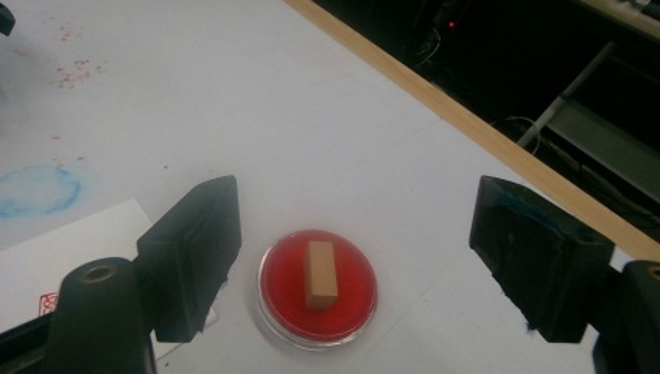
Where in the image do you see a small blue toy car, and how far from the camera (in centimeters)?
This image doesn't seem to have a small blue toy car in it.
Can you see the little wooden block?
yes
